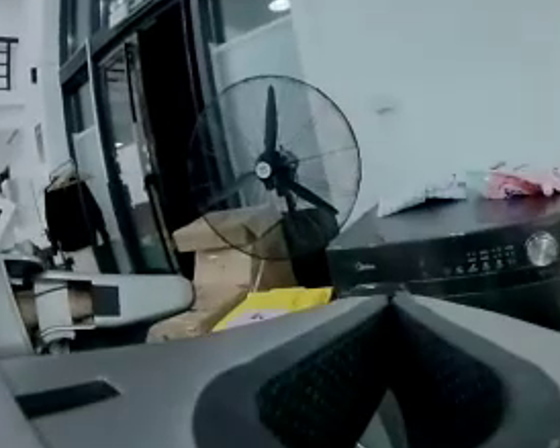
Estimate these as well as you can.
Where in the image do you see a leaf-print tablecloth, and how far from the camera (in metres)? I can't spot any leaf-print tablecloth.
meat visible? nope
Depth estimate for the spot at [119, 1], please. Round it. Reply in plain English. The image puts the spot at [119, 1] at a depth of 2.3 metres.
Tell me which of the spot at [105, 187] and the washing machine seen at [485, 238] is more distant from the lens. Reply in plain English. Of the spot at [105, 187] and the washing machine seen at [485, 238], the more distant from the viewpoint is the spot at [105, 187].
